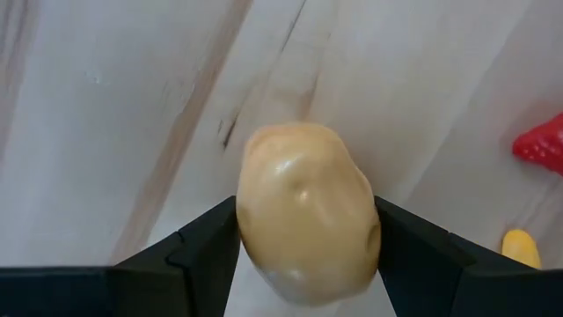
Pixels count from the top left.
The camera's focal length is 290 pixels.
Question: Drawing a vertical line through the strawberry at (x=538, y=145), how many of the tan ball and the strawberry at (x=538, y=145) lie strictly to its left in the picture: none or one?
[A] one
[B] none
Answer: A

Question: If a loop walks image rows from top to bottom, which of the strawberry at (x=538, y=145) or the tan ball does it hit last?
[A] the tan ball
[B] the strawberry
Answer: A

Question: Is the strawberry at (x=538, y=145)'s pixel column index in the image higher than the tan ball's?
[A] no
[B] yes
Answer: B

